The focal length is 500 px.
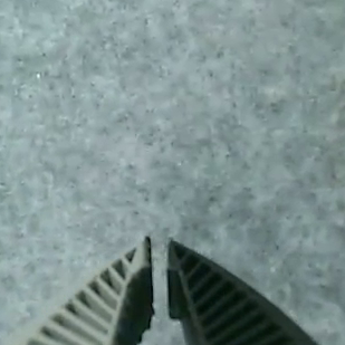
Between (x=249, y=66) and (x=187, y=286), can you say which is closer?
(x=187, y=286)

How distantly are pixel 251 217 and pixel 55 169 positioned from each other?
0.188 feet

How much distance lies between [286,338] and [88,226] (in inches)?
2.92

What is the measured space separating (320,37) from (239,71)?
2.4cm

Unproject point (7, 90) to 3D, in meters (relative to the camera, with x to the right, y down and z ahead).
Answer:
(-0.046, -0.023, 0.146)

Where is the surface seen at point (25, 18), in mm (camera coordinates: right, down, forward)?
(-40, -42, 145)

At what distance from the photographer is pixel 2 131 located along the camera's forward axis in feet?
0.48

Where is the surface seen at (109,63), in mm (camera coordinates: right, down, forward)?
(-18, -30, 144)

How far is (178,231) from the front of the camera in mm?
143

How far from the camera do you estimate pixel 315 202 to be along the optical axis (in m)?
0.14

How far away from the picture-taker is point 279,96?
141 mm

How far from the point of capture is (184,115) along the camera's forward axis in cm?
14.2

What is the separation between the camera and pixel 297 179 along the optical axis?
14.0 cm

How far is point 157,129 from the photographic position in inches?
5.63

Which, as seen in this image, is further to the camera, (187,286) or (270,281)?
(270,281)

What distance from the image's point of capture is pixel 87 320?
0.10m

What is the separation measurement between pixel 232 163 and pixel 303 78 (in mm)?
31

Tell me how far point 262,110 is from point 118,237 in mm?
54

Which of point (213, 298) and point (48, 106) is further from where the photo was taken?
point (48, 106)

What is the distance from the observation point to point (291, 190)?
0.14m

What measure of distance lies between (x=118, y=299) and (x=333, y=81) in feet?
0.28
